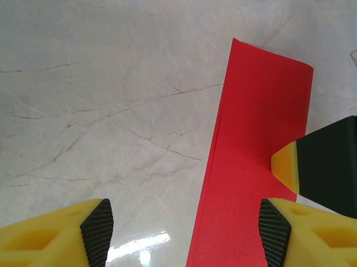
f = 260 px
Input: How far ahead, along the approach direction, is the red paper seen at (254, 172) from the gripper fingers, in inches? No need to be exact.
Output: 4 inches
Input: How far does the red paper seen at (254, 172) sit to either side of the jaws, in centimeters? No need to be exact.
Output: 6 centimeters to the right
